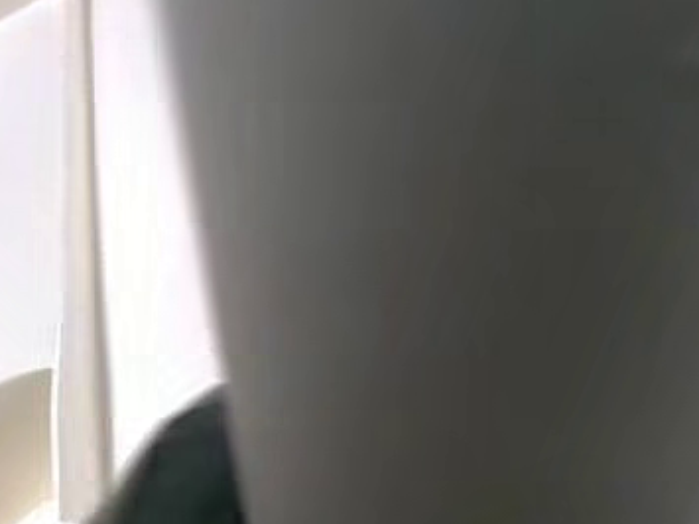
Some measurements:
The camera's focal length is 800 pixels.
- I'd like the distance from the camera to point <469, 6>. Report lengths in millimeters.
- 44 mm
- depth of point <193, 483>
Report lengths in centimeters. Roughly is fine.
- 6 cm
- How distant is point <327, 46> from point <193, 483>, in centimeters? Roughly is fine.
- 3 cm
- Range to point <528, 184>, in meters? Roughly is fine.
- 0.05 m
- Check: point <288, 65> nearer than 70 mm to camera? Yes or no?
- yes
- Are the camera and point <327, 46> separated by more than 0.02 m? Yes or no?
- yes
